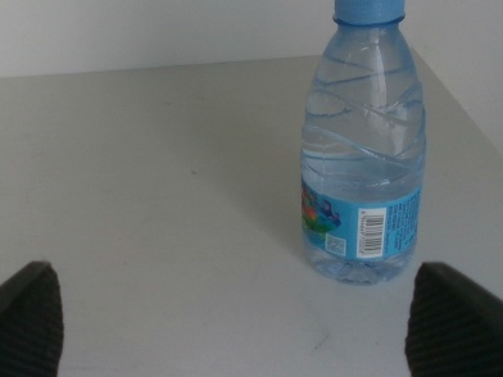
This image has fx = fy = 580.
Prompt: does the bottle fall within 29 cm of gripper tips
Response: Yes.

